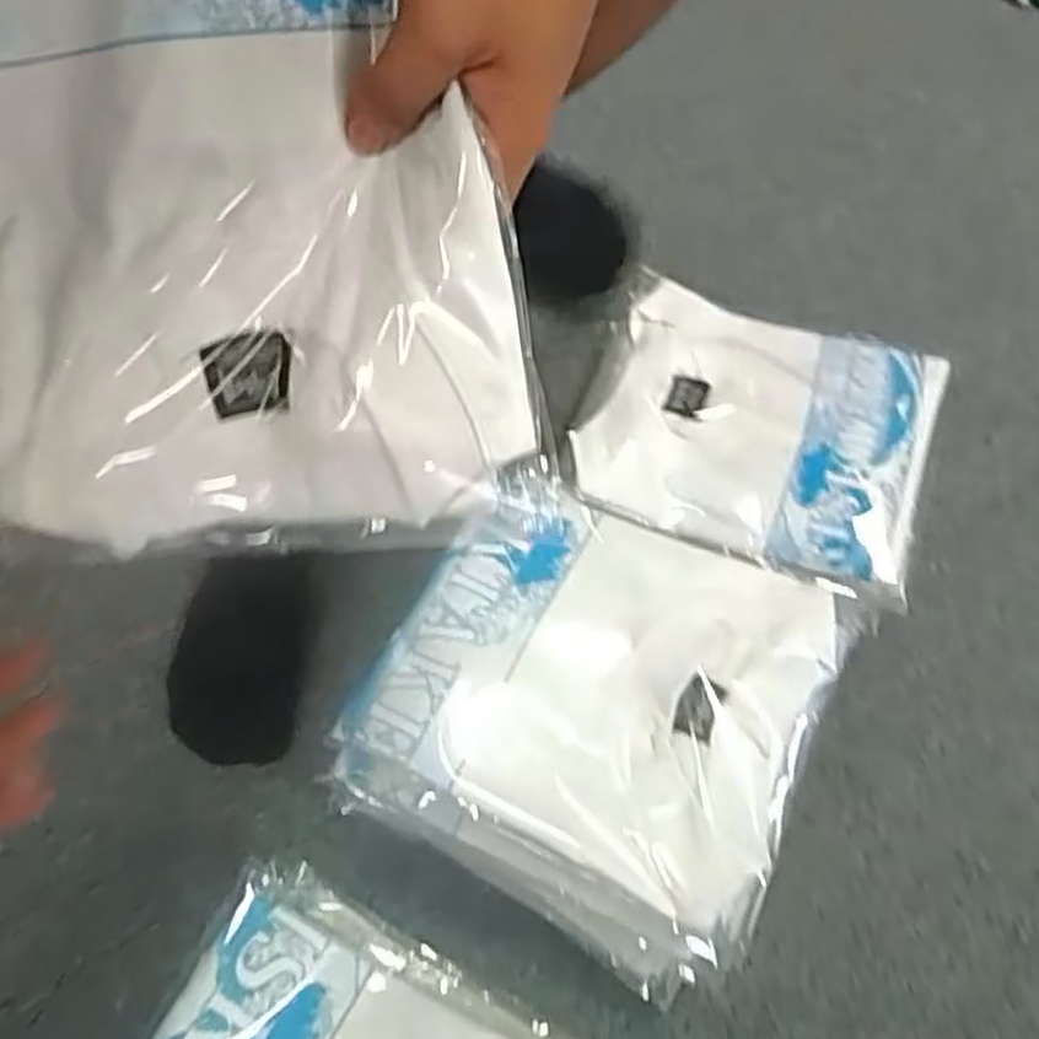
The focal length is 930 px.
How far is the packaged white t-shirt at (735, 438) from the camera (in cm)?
75.2
